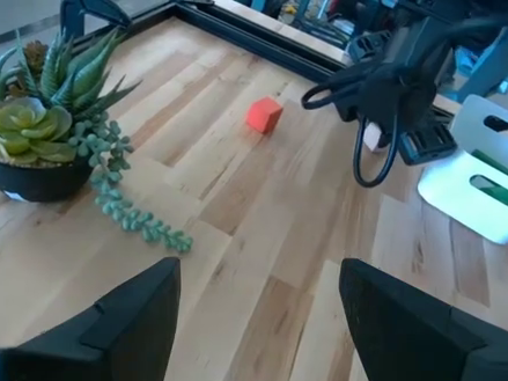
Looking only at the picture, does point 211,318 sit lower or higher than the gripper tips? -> lower
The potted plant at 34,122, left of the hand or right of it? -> left
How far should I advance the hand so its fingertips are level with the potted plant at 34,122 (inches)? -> 7.1 inches
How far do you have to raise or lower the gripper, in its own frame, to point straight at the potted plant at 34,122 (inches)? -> up by 0.9 inches
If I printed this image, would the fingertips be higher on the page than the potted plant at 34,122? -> no
